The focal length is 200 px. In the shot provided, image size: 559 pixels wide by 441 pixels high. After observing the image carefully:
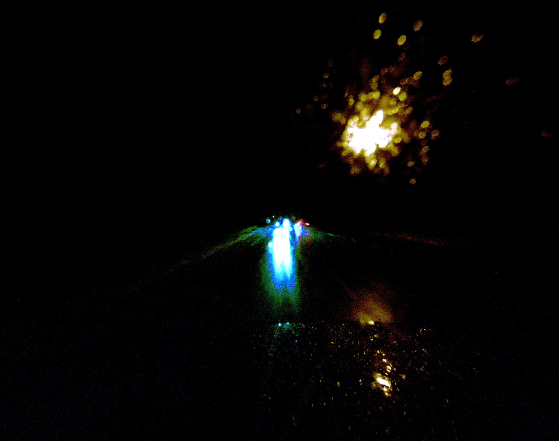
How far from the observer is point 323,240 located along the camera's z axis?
1453 cm

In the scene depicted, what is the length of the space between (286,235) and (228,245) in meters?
9.00

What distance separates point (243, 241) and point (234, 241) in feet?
4.07

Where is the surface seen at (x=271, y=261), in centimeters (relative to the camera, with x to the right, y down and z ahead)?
(-36, 161, 806)

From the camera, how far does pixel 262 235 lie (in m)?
20.4

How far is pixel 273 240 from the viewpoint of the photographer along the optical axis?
1639 cm

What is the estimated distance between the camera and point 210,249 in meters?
10.7

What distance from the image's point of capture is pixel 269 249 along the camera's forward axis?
11.4m

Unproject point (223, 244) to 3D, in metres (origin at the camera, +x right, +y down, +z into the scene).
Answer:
(-3.73, 1.40, 12.82)

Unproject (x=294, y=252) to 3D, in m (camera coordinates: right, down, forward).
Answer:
(0.69, 1.53, 9.93)

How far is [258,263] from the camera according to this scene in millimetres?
8080

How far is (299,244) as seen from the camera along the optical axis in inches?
510

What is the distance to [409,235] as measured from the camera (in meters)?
14.3

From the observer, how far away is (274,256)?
29.9 feet
